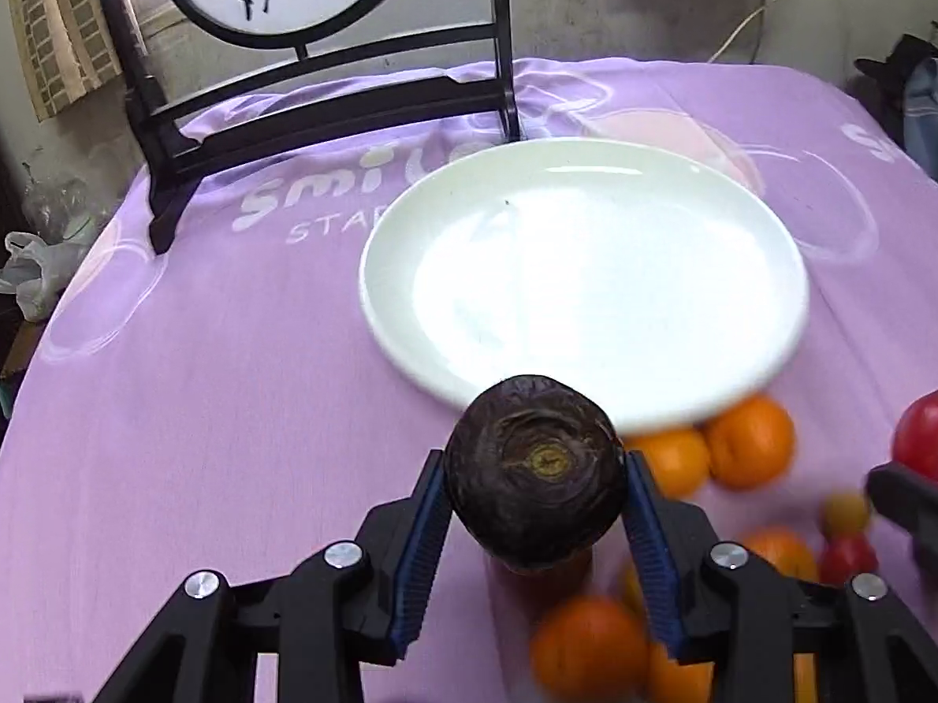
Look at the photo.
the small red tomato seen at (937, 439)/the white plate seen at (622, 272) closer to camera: The small red tomato
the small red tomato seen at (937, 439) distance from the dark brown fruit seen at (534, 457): 103 millimeters
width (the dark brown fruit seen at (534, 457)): 42 millimeters
